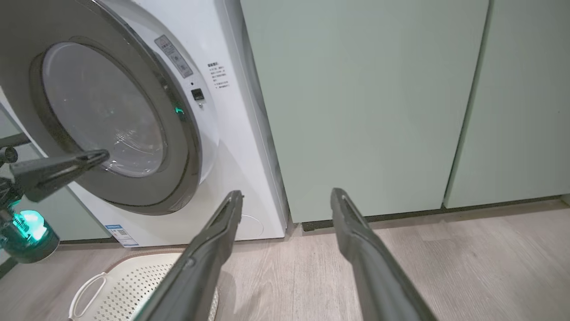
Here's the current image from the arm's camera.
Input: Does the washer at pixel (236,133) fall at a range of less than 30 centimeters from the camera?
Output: no
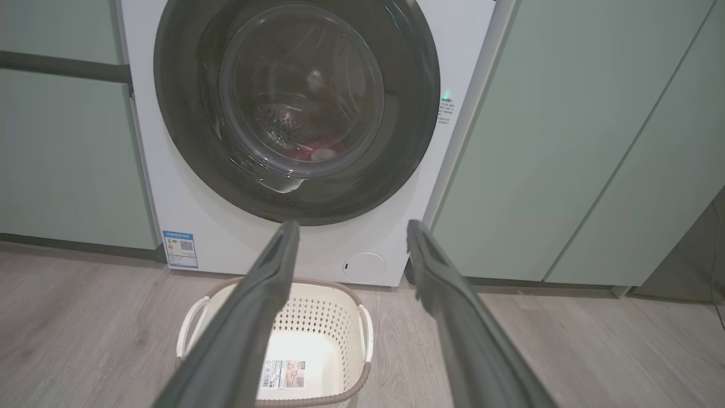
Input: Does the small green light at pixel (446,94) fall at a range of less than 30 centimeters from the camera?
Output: no
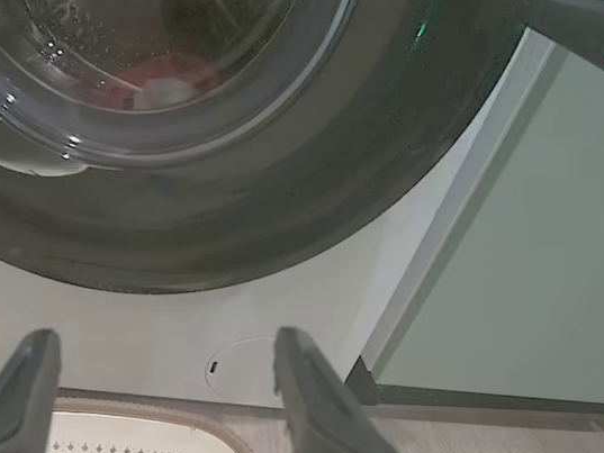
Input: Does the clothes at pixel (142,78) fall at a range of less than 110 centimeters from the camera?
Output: yes
